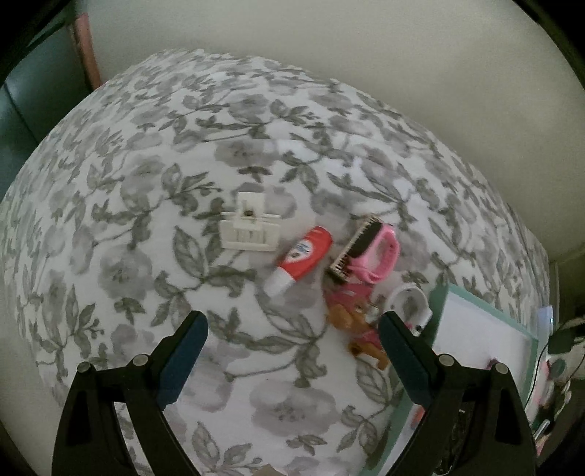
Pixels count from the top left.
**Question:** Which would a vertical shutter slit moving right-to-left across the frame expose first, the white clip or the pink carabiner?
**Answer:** the pink carabiner

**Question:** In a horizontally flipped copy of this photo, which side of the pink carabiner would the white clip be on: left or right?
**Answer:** right

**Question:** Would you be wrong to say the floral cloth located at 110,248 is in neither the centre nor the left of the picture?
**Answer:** yes

